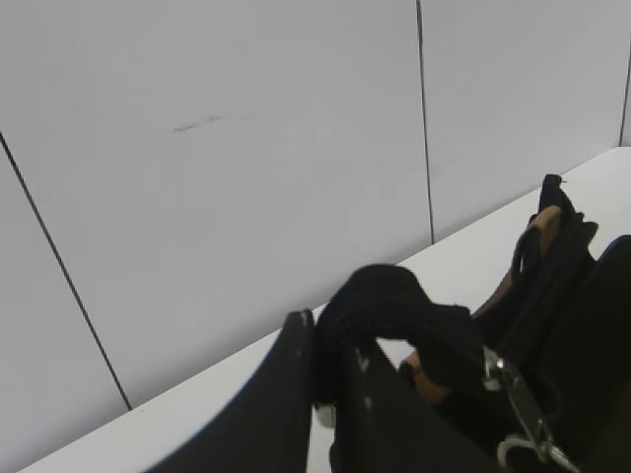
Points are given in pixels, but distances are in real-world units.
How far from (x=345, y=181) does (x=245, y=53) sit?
20.5 centimetres

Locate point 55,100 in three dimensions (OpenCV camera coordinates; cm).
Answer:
(-22.5, -10.5, 41.8)

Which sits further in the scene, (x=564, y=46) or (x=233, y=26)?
(x=564, y=46)

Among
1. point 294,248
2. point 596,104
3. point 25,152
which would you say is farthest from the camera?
point 596,104

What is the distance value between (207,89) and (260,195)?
13.4cm

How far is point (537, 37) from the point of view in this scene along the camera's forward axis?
0.713m

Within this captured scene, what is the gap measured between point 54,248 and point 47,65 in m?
0.165

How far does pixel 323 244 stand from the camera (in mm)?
637

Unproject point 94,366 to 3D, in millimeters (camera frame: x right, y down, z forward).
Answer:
(-237, 151, 515)

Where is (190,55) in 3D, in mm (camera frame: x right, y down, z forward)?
(-122, -160, 465)

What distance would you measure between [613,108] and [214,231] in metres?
0.767

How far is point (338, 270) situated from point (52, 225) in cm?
35.4

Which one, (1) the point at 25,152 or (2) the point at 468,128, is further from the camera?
(2) the point at 468,128

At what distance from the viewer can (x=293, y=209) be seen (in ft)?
1.937

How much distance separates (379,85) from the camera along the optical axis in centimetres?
59.6

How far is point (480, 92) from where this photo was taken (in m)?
0.692

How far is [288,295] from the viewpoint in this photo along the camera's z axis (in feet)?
2.076

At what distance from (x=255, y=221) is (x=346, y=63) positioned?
0.693 ft

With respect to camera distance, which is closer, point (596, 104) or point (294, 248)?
point (294, 248)

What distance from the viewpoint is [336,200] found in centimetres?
62.4

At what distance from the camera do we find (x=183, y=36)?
0.457 metres

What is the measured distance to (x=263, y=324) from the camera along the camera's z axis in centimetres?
62.5

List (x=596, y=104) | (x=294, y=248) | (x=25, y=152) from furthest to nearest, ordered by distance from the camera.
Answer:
(x=596, y=104) → (x=294, y=248) → (x=25, y=152)
